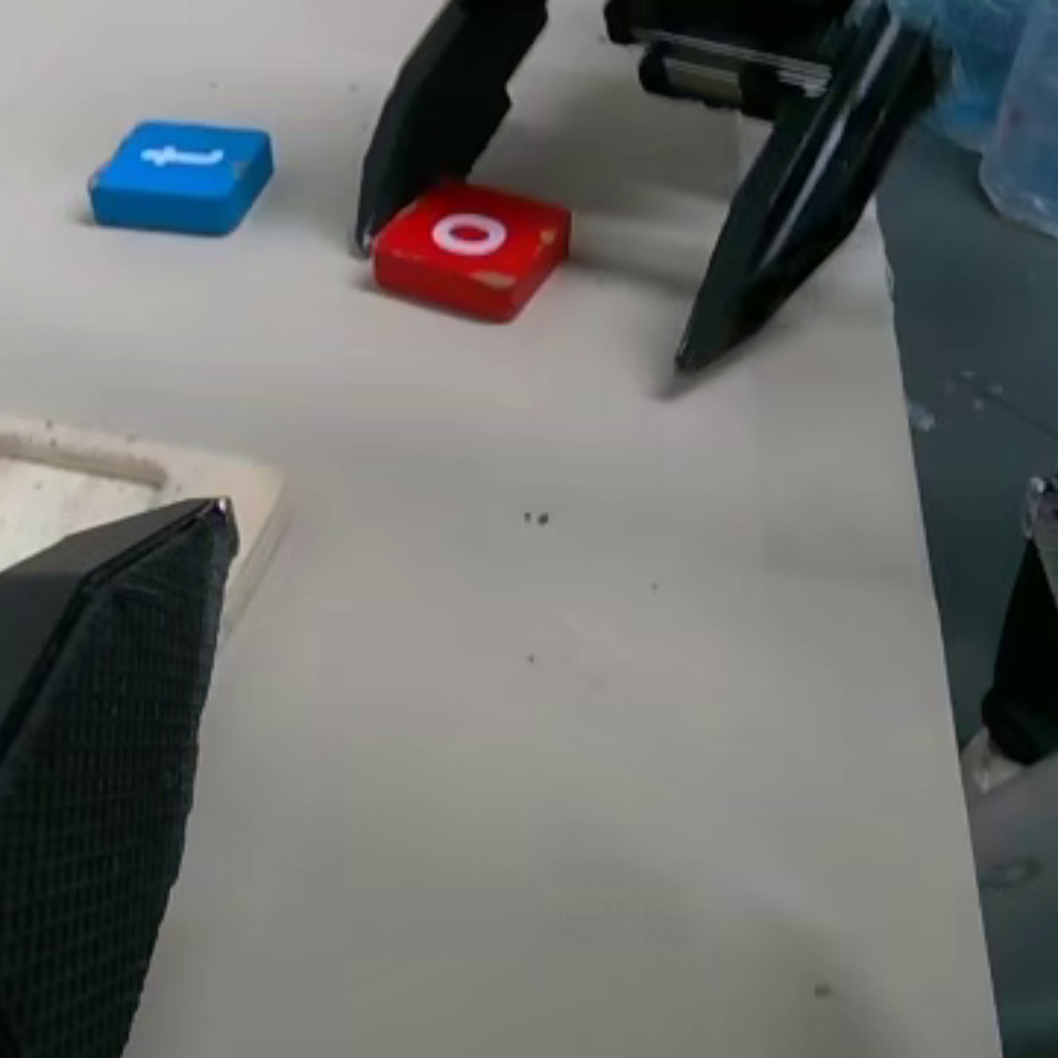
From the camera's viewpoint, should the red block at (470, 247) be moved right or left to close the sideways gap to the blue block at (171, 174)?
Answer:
Left
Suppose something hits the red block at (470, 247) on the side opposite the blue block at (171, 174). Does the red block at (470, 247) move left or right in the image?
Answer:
Left
